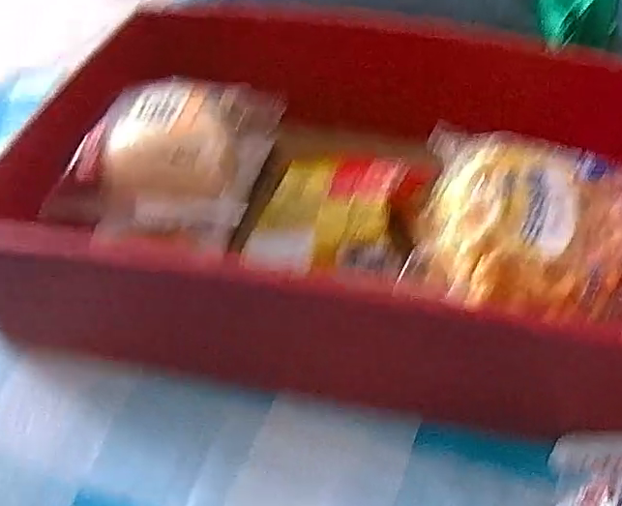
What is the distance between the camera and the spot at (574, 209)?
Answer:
Approx. 0.269 meters.
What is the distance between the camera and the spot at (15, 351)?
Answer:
Approx. 0.290 meters.
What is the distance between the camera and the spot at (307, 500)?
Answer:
Approx. 0.239 meters.
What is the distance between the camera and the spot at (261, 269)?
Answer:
Approx. 0.225 meters.
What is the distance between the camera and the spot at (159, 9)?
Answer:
Approx. 0.364 meters.
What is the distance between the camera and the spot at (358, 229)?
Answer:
Approx. 0.295 meters.
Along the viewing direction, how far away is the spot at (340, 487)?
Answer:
Approx. 0.242 meters.
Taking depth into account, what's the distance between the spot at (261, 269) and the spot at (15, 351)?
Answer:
Approx. 0.134 meters.
